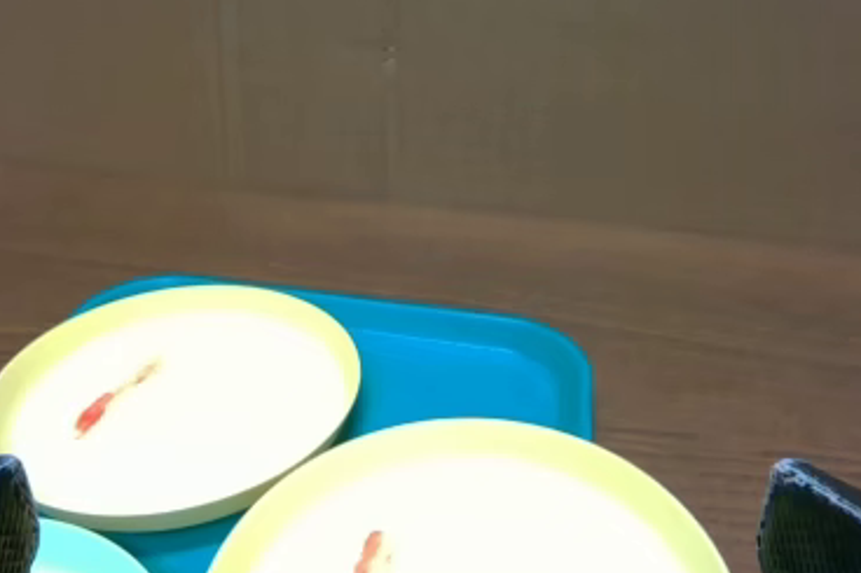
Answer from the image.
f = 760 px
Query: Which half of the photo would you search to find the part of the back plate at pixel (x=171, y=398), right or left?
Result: left
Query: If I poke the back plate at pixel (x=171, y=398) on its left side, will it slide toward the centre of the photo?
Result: yes
